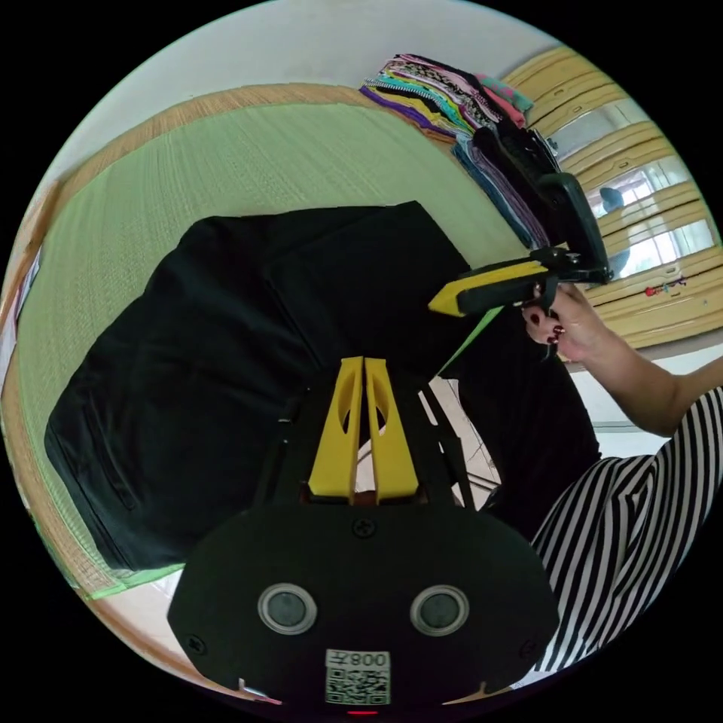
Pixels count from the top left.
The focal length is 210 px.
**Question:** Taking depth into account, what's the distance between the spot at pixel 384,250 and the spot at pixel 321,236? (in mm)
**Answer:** 97 millimetres

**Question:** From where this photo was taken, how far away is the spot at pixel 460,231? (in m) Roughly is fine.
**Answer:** 0.40 metres

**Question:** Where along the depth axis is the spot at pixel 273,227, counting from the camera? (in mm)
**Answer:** 242 millimetres

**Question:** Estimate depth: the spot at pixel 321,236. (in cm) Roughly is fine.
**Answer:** 26 centimetres

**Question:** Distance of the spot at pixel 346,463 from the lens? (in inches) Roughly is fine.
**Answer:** 3 inches

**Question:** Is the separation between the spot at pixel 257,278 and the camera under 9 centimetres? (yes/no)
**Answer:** No

